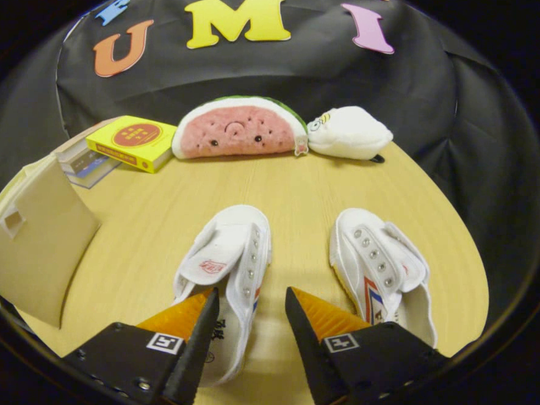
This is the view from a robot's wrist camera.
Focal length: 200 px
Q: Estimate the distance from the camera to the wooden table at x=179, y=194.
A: 32.6 cm.
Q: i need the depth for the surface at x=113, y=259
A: 20.1 cm.
